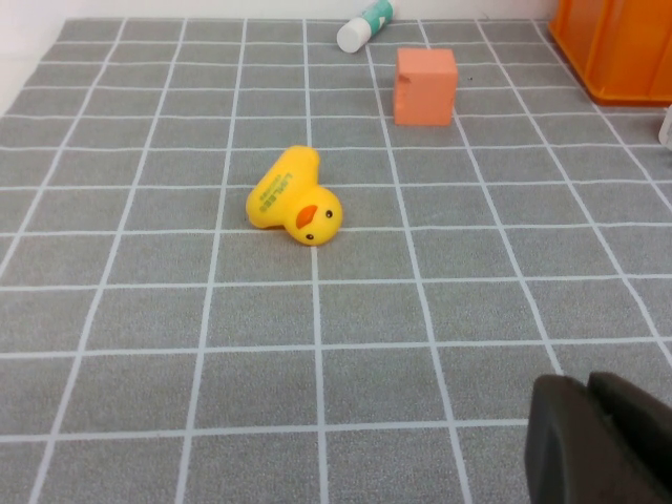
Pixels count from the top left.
Judging by eye, the surface at (381,362) is 266 mm from the camera.
The range from the camera to the surface at (470,270) is 309 mm.
The range from the camera to the yellow duck at (295,198) is 308 mm.
In this photo, of the surface at (312,61) and the surface at (644,455), the more distant one is the surface at (312,61).
Measured point to point, the surface at (381,362) and the yellow duck at (295,198) are 93 mm apart.
The camera is separated from the surface at (95,479) by 226 mm.
The estimated depth of the surface at (130,413) from the camera is 247 mm.
